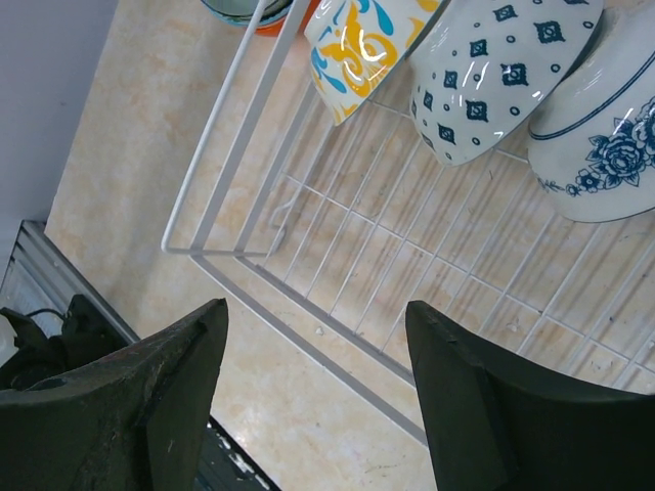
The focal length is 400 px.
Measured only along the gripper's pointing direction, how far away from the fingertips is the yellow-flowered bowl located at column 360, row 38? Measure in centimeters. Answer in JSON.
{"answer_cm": 15.6}
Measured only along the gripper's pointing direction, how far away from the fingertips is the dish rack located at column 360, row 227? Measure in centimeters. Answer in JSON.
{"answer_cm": 17.1}
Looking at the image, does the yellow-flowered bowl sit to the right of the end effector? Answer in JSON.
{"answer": true}
